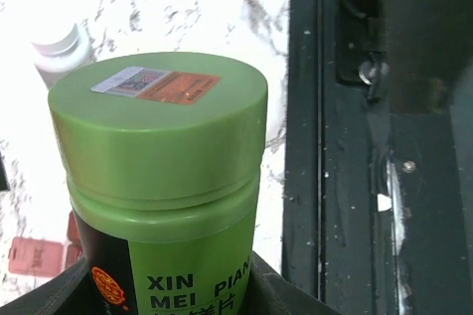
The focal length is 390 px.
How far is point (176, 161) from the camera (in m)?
0.072
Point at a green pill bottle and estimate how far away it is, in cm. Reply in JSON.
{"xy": [161, 131], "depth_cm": 6.9}
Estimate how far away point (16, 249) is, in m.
0.283
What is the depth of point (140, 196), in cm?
7.7
